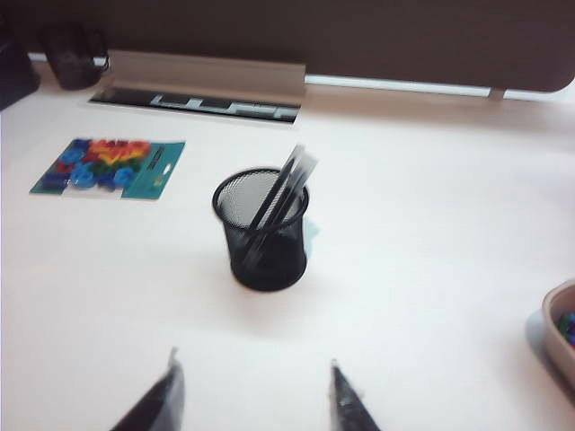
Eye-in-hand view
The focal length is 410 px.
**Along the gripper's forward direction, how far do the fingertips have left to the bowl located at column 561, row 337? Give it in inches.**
6.7 inches

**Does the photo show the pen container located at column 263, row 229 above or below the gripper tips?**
above

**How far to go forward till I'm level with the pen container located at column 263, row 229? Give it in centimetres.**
22.9 centimetres

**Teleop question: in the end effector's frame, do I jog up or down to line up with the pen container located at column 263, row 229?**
down

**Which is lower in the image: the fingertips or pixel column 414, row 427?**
pixel column 414, row 427

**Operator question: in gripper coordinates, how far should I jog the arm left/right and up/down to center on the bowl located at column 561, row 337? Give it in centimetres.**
right: 21.9 centimetres, down: 17.2 centimetres

